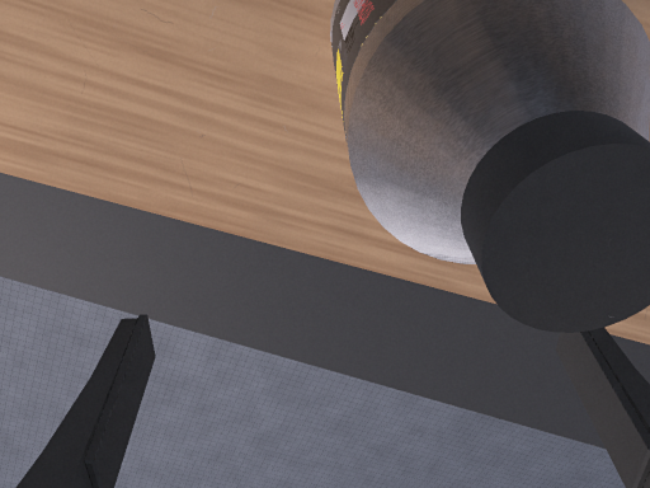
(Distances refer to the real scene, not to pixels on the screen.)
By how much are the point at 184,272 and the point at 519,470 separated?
1.513 meters

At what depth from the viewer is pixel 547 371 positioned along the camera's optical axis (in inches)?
11.38

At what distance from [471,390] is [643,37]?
213 mm

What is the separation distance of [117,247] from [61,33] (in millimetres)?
84

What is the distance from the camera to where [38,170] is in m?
0.230

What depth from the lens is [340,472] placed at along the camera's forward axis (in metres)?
1.530

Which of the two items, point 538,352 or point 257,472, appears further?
point 257,472

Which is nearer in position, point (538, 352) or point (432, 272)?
point (432, 272)

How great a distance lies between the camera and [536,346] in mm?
281

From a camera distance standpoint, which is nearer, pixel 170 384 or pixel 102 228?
pixel 102 228

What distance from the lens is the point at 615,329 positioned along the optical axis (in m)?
0.277

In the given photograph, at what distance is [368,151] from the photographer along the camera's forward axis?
117mm

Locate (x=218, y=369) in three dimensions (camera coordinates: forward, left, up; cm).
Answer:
(134.8, 23.4, -27.6)

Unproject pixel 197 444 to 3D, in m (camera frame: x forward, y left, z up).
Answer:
(1.466, 0.306, -0.480)

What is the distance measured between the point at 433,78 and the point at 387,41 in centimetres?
1.4

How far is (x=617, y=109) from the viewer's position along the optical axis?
0.095 meters

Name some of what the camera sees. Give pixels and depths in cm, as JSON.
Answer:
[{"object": "bottle", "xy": [502, 122], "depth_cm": 9.3}]

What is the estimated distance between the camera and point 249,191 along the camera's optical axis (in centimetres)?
23.7
